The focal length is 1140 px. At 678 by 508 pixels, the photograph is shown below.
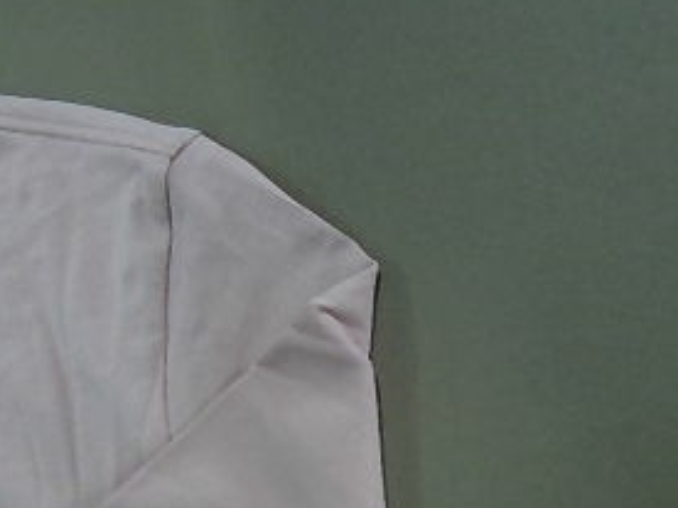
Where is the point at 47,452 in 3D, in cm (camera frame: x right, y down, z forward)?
(-9.3, 6.4, 37.1)

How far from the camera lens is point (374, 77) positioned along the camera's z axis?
34.3cm

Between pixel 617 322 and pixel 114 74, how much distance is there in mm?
183

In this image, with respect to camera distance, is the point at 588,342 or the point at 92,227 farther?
the point at 92,227

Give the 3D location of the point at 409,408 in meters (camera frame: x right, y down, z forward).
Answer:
(0.020, 0.044, 0.324)

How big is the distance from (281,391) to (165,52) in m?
0.12

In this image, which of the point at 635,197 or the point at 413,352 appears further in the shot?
the point at 413,352

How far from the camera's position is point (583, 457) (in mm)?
300

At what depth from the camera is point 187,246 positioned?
1.176 ft

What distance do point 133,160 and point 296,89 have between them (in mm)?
58

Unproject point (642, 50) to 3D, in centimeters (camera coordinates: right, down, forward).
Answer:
(8.3, -5.5, 31.1)

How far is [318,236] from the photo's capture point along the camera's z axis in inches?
13.44

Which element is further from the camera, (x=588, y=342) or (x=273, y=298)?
(x=273, y=298)

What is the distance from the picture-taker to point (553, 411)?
30.5 cm

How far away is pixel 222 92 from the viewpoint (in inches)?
14.33

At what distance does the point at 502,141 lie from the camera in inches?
12.74

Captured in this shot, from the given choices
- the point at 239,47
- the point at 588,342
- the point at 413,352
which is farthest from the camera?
the point at 239,47

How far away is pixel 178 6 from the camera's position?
0.38 metres

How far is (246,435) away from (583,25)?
15.3cm

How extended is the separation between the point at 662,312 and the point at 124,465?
0.17 metres

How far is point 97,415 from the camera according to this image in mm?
365

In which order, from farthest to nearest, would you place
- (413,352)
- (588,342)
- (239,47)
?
1. (239,47)
2. (413,352)
3. (588,342)
